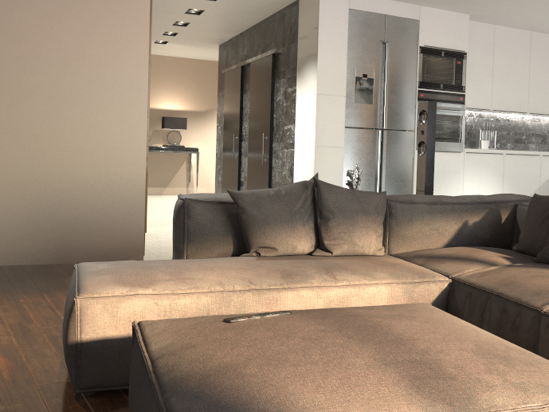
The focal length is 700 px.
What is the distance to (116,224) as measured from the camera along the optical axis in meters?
5.72

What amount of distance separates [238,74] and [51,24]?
4442 millimetres

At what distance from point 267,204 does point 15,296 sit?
192 centimetres

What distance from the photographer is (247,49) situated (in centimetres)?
945

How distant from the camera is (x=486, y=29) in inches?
313

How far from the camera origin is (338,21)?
6.83 m

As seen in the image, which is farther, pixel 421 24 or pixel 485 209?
pixel 421 24

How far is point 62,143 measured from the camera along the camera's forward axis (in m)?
5.56

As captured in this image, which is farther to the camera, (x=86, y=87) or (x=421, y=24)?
(x=421, y=24)

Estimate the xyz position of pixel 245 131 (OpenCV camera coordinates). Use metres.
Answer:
(-0.37, -1.00, 9.49)

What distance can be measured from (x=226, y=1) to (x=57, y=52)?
2706 millimetres

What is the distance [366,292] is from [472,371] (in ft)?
4.27

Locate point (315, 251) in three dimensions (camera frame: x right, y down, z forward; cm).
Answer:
(20, 22, 340)

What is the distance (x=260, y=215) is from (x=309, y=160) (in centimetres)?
366

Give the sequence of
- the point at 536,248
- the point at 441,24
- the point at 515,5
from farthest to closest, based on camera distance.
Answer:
the point at 441,24 > the point at 515,5 > the point at 536,248

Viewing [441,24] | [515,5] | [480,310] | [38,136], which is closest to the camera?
[480,310]

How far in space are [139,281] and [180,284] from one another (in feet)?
0.51

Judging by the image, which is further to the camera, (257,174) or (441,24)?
(257,174)

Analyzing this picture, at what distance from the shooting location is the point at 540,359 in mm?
1826

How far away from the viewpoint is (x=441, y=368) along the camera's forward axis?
1.68m

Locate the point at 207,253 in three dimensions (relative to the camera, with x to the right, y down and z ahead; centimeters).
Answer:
(-32, 23, 351)

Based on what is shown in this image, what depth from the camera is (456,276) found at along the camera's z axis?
10.2ft

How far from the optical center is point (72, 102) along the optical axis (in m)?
5.55
